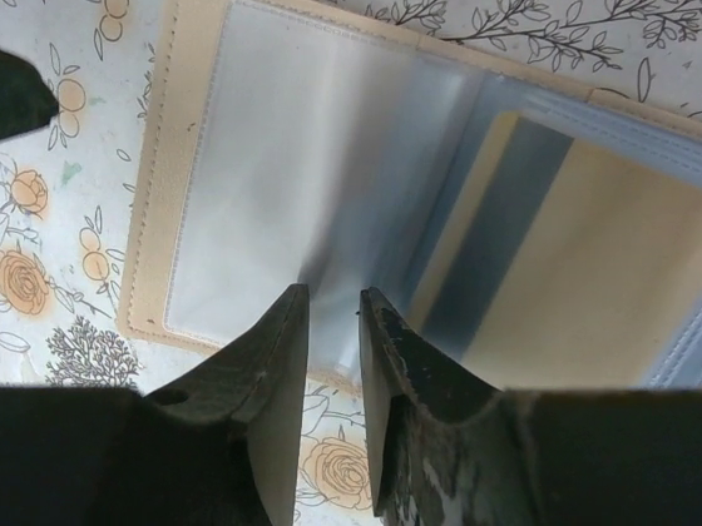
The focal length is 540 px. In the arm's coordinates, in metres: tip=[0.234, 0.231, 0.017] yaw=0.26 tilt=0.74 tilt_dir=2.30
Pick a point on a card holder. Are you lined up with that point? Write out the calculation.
Card holder: pixel (325, 112)
Where the gripper would land if it went straight down: (346, 287)
Gap right in the picture ≈ -0.005 m
Gap up in the picture ≈ 0.050 m
Picture right, in the arm's axes = (cos(yaw), sin(yaw)) = (cos(0.26), sin(0.26)) = (0.966, 0.257)
Picture up, in the arm's axes = (-sin(yaw), cos(yaw)) = (-0.257, 0.966)
Move = gap right × picture right + gap up × picture up = -0.005 × (0.966, 0.257) + 0.050 × (-0.257, 0.966) = (-0.018, 0.047) m
New position = tip + move = (0.234, 0.231) + (-0.018, 0.047) = (0.216, 0.278) m
Length of the move = √((-0.018)² + 0.047²) = 0.050 m
Lined up (within 0.02 m)? 0.050 ≥ 0.02, so no
